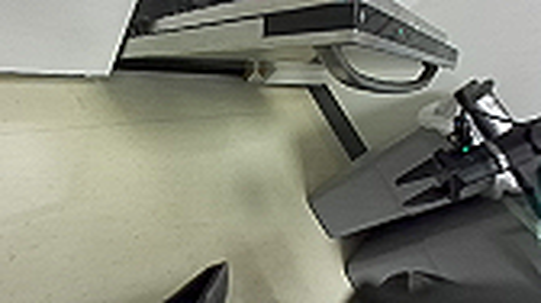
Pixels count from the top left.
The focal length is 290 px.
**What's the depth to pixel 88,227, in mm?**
714mm

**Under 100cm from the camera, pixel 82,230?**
yes

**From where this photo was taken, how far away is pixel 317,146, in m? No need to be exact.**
1.50m

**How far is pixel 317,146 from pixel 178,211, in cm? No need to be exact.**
84cm

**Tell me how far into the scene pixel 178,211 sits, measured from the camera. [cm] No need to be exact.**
86cm

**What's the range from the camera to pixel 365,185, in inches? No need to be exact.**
41in

